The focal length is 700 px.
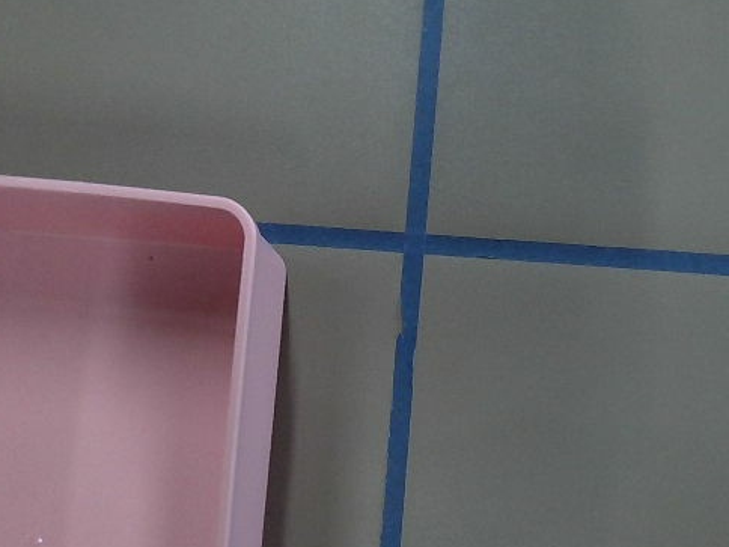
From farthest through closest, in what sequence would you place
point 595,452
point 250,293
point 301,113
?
point 301,113 > point 595,452 > point 250,293

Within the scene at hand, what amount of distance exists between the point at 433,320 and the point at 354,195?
7.5cm

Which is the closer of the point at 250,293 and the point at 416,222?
the point at 250,293

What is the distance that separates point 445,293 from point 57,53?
9.29 inches

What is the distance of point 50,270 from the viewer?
363 millimetres

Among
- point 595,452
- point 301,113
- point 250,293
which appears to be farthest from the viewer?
point 301,113

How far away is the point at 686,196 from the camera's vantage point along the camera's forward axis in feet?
1.124

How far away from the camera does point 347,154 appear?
0.358m

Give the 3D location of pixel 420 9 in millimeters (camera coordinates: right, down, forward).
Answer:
(29, -134, 359)

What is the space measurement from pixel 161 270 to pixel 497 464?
0.196 m

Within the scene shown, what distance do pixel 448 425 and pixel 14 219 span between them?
0.232 metres

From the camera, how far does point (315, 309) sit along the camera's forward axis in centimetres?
35.4

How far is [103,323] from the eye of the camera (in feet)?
1.178

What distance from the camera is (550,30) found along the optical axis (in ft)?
1.159

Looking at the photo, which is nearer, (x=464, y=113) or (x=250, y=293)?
(x=250, y=293)

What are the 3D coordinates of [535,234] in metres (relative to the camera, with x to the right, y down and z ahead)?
(0.086, -0.020, 0.348)

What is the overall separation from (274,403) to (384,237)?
101 millimetres

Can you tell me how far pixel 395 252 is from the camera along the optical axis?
1.157 feet

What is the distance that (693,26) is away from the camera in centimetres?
34.8

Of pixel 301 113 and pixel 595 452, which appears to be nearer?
pixel 595 452

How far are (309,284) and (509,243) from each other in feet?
0.338

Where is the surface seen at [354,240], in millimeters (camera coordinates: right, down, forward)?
(-5, -17, 355)

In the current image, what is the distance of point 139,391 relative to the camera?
35.5 cm
